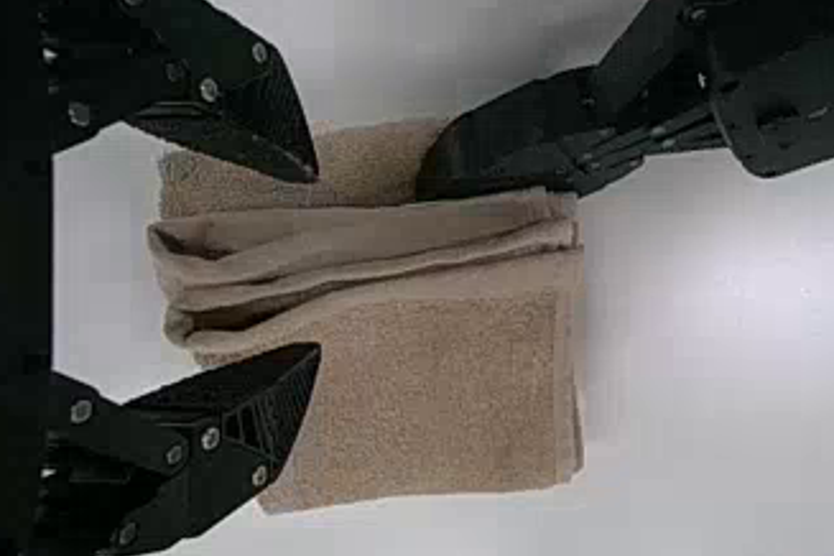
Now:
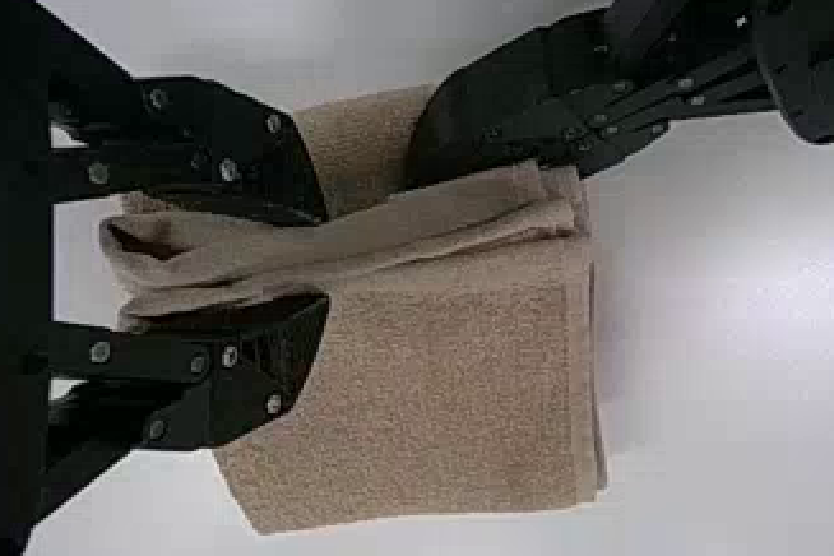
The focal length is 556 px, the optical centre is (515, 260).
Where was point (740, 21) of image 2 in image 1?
[701, 78]
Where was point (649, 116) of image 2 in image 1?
[627, 154]
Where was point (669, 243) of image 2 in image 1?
[640, 252]
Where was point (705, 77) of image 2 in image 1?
[674, 126]
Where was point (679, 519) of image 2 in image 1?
[648, 495]
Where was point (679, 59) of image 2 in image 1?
[652, 111]
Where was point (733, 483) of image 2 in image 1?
[695, 462]
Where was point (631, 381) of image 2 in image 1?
[606, 373]
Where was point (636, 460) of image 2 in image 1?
[610, 443]
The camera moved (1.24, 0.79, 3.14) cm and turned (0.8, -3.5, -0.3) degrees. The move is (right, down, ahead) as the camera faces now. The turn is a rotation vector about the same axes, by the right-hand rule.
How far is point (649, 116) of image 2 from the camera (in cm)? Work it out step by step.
In image 1: (627, 154)
Lens distortion: small
Without the rotation = (627, 154) rotated by (-0.8, 3.5, 0.3) degrees = (663, 161)
Shift in y = 161 − 116 = 45 px
Pixels from centre = 161 − 260 = -99 px
Depth = (focal length × move down − pixels from centre × move ahead) ÷ shift = (556 × 0.79 − (-99) × 3.14) ÷ 45 = (439.24 − (-310.86)) ÷ 45 = 750.1 ÷ 45 = 16.7 cm
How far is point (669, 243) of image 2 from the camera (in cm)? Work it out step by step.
In image 1: (640, 252)
Lens distortion: small
Without the rotation = (640, 252) rotated by (-0.8, 3.5, 0.3) degrees = (676, 260)
Shift in y = 260 − 243 = 17 px
Pixels from centre = 260 − 260 = 0 px
Depth = (focal length × move down − pixels from centre × move ahead) ÷ shift = (556 × 0.79 − 0 × 3.14) ÷ 17 = (439.24 − 0) ÷ 17 = 439.24 ÷ 17 = 25.8 cm
